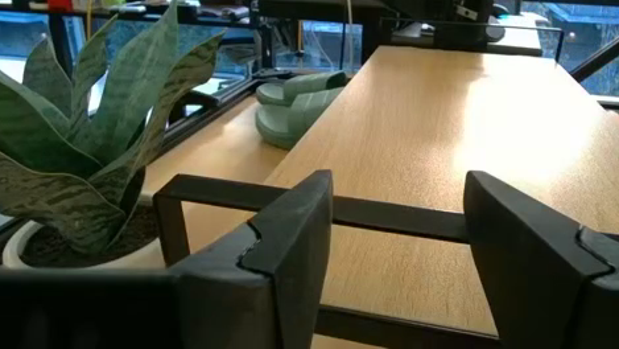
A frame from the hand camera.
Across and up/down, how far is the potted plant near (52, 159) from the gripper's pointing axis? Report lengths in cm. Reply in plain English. To line the gripper up with the potted plant near (52, 159) in its own frame, it should move 17.3 cm to the left and 4.1 cm down.
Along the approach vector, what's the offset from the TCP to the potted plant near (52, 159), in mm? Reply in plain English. Along the gripper's pointing direction, the potted plant near (52, 159) lies ahead of the fingertips by 102 mm.
